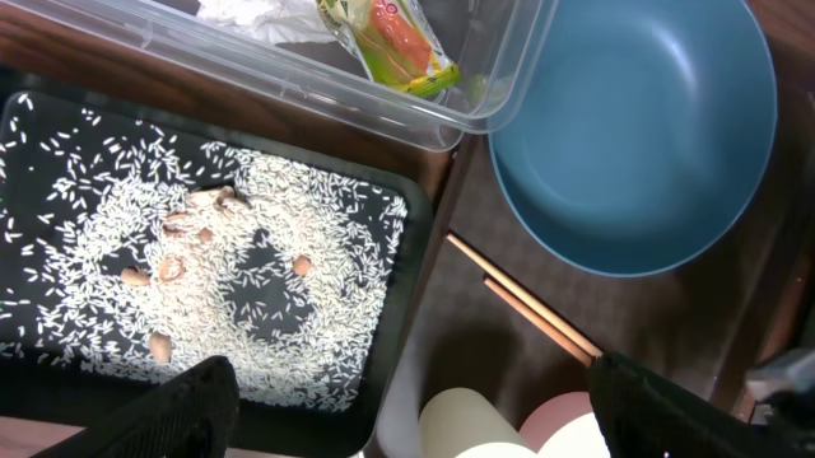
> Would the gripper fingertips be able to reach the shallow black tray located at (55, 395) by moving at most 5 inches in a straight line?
No
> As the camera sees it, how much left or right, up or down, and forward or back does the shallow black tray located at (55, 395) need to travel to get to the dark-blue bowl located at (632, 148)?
15.3 inches right, 6.5 inches up and 2.2 inches forward
